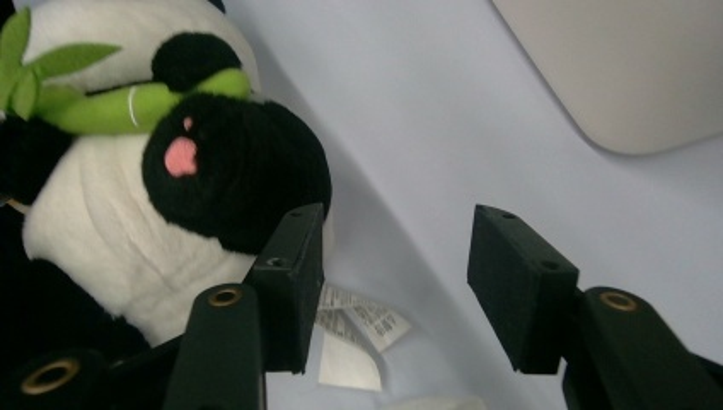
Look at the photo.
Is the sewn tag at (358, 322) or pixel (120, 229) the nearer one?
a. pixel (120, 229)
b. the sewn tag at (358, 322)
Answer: a. pixel (120, 229)
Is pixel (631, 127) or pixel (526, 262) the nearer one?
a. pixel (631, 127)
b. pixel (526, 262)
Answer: b. pixel (526, 262)
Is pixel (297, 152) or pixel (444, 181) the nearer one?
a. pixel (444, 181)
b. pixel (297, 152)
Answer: b. pixel (297, 152)
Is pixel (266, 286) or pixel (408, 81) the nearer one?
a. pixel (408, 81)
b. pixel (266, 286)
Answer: b. pixel (266, 286)
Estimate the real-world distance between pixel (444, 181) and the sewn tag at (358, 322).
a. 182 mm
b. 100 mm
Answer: b. 100 mm
